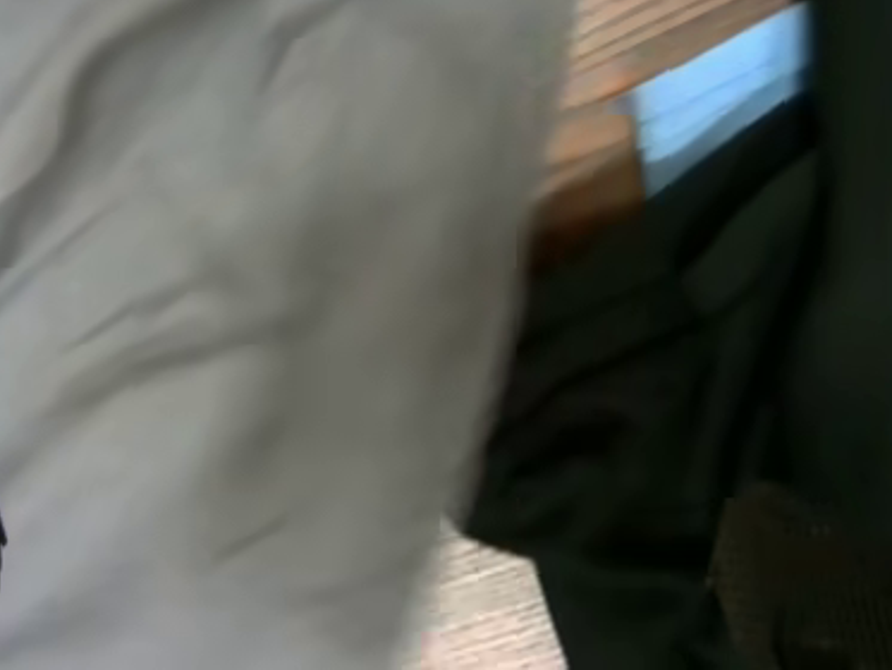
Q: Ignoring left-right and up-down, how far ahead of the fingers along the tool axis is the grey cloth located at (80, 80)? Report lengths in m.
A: 0.144 metres.
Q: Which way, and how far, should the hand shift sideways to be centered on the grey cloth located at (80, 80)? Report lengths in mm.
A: 78 millimetres left.
